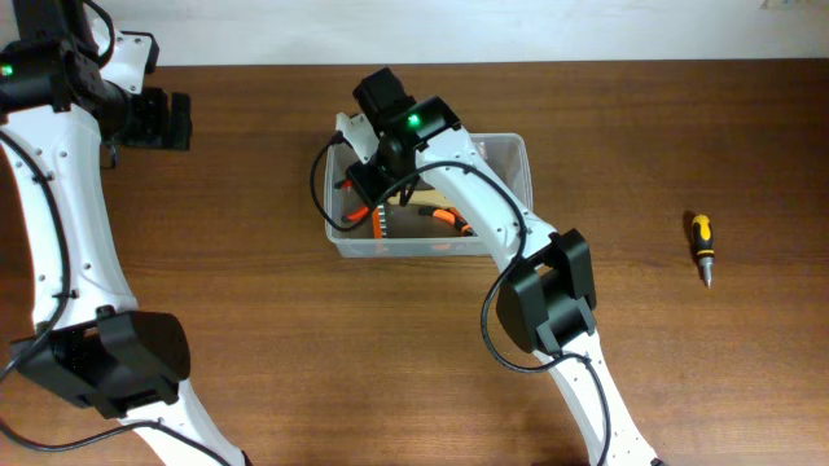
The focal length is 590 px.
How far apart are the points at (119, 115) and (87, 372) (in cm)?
26.4
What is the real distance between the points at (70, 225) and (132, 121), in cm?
21.5
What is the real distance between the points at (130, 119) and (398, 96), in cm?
30.5
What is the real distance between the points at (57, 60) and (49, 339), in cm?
22.4
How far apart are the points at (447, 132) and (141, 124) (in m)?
0.341
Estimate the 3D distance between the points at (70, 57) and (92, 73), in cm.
3.3
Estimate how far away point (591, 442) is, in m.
0.678
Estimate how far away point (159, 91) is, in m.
0.659
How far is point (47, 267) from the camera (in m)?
0.455
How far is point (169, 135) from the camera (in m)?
0.680
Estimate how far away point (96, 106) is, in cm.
52.8
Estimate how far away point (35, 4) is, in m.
0.533
